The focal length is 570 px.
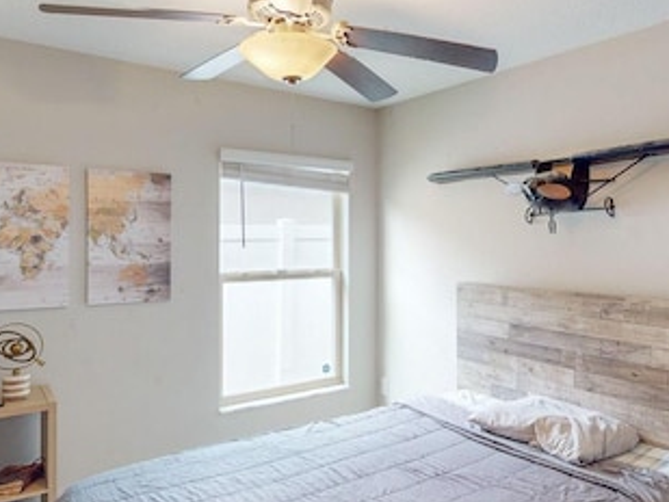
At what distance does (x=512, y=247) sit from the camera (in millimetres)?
3122

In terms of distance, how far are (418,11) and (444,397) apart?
193cm

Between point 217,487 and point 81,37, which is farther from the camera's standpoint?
point 81,37

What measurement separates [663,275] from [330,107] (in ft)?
7.56

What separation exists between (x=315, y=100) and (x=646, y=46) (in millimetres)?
1962

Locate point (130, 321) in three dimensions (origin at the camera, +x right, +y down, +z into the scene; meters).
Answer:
(-1.10, 0.39, 3.11)

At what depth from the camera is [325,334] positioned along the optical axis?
3950 millimetres

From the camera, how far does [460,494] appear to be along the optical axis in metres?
1.95

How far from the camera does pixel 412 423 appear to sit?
8.88 ft

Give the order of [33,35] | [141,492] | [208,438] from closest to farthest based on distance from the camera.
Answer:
1. [141,492]
2. [33,35]
3. [208,438]

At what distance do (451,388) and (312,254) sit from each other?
1.29m

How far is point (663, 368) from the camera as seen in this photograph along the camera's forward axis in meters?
2.31

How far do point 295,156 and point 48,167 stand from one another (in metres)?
1.41

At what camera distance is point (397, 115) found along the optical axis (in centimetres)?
395

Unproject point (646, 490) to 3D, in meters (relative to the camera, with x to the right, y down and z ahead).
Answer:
(1.10, 0.85, 1.89)

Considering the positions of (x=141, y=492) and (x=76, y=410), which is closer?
(x=141, y=492)

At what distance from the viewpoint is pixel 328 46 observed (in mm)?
1825

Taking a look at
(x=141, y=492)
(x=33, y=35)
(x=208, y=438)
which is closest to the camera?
(x=141, y=492)

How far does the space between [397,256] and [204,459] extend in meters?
2.08

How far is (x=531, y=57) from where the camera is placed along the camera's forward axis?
2970mm

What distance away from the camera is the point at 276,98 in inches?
143

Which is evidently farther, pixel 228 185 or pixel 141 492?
pixel 228 185

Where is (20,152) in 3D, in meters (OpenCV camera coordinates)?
(-1.51, -0.47, 2.85)
